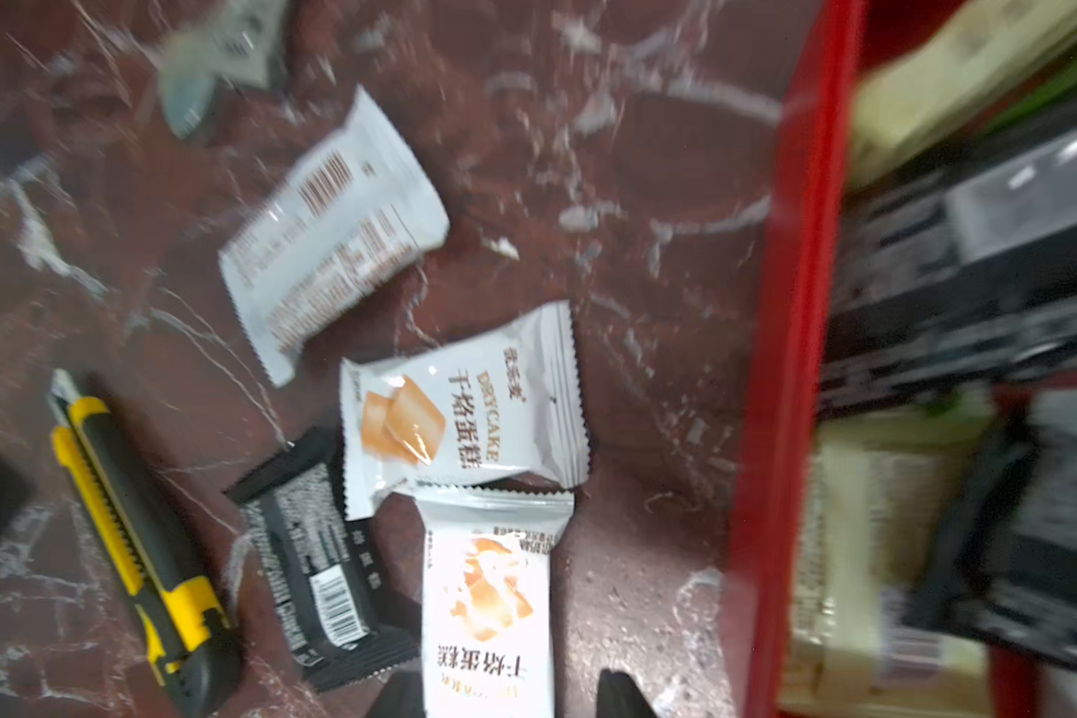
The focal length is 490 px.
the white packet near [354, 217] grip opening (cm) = 5.0
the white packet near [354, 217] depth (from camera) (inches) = 6.7
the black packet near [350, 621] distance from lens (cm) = 17.5
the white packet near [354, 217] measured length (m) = 0.089
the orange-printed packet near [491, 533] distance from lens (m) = 0.159
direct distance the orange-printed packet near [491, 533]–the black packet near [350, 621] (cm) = 6.2
